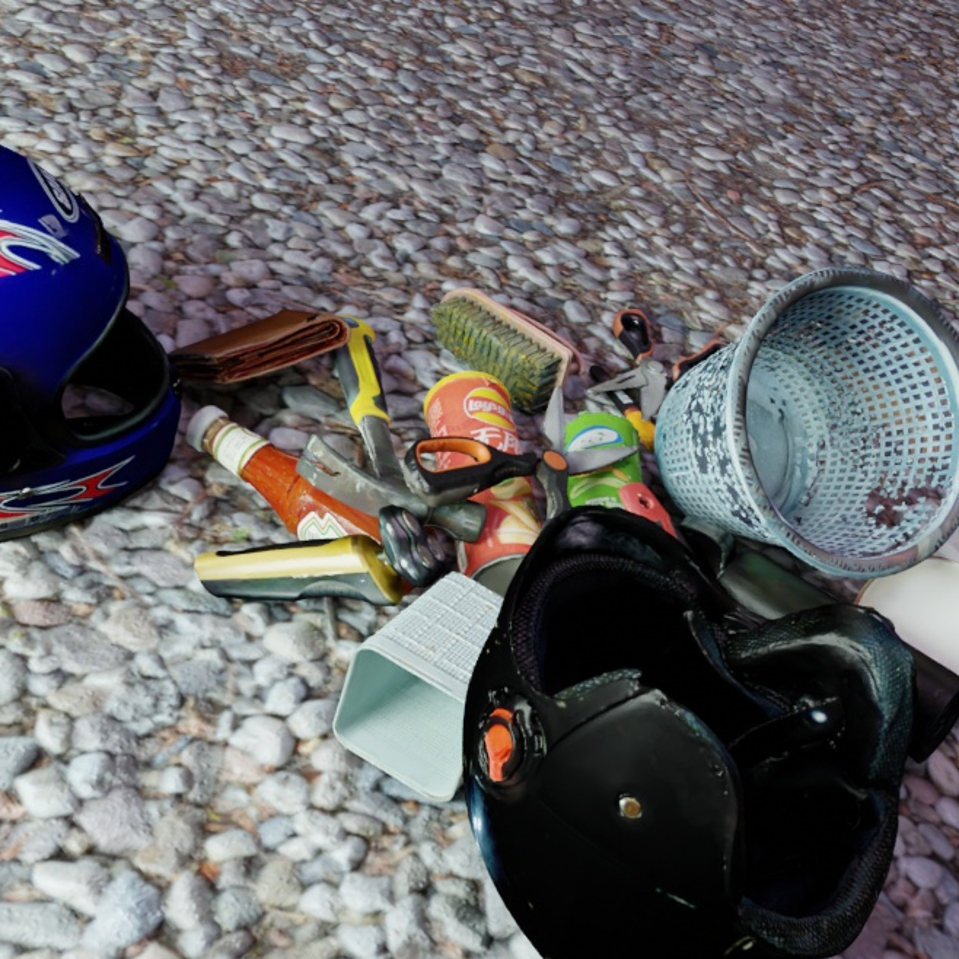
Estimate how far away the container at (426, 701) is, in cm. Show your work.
Edges: (456, 572), (407, 786)
Physical span across the line of sight ≈ 14.1 cm
Apparent span = √((456 − 407)² + (786 − 572)²) = 220 px
Focal length ≈ 1340 px
Depth = focal length × physical span / apparent span = 1340 × 14.1 / 220 = 85.9 cm
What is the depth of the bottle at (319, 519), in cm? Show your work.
Edges: (189, 424), (440, 558)
Physical span across the line of sight ≈ 20.5 cm
Apparent span = √((440 − 189)² + (558 − 424)²) = 285 px
Depth = focal length × physical span / apparent span = 1340 × 20.5 / 285 = 96.4 cm
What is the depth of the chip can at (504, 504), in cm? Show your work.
Edges: (441, 378), (505, 591)
Physical span across the line of sight ≈ 16.9 cm
Apparent span = √((505 − 441)² + (591 − 378)²) = 222 px
Depth = focal length × physical span / apparent span = 1340 × 16.9 / 222 = 102.0 cm
